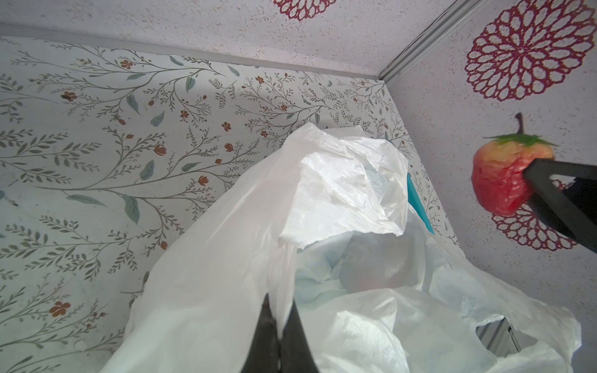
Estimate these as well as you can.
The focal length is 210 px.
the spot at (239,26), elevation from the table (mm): 39
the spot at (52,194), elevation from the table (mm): 0
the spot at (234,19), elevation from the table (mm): 50
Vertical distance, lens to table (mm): 327
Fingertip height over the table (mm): 231
